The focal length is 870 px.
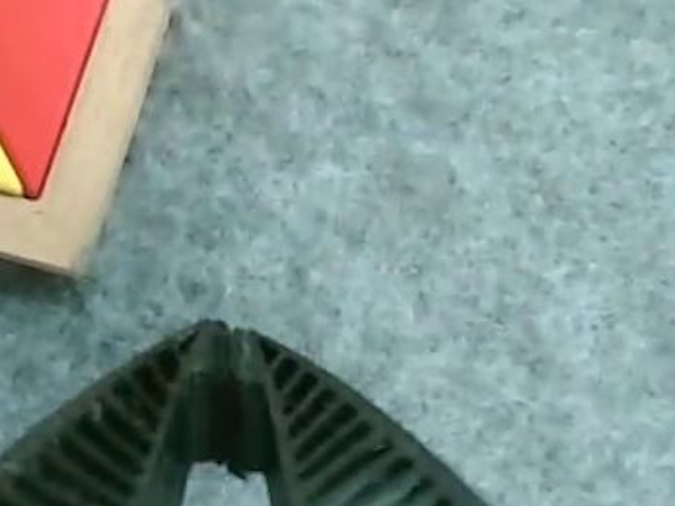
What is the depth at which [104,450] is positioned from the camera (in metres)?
0.099

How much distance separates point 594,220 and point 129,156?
83 millimetres

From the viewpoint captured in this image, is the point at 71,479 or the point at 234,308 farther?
the point at 234,308

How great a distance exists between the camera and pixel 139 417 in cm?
10.6

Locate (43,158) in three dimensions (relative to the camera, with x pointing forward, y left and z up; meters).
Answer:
(0.136, 0.047, 0.015)

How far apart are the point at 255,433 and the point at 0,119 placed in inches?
2.58

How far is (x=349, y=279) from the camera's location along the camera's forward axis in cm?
15.1

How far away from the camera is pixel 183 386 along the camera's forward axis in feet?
0.364

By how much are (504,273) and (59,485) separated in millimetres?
88

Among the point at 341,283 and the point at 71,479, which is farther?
the point at 341,283

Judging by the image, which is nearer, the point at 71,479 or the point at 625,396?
the point at 71,479

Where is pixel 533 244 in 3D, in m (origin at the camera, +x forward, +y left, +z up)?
(0.158, -0.035, 0.002)

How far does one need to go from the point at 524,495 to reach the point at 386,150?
0.062 meters

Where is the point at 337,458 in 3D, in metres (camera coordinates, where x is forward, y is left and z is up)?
(0.101, 0.000, -0.023)

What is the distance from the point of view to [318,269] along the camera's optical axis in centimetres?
15.0

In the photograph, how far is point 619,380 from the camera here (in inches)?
6.16

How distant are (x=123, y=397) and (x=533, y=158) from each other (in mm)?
88

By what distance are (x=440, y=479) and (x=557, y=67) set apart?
0.094m

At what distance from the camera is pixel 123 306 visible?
0.143 m

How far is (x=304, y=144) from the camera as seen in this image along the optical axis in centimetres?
15.3

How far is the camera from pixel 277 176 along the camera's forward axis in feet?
0.497
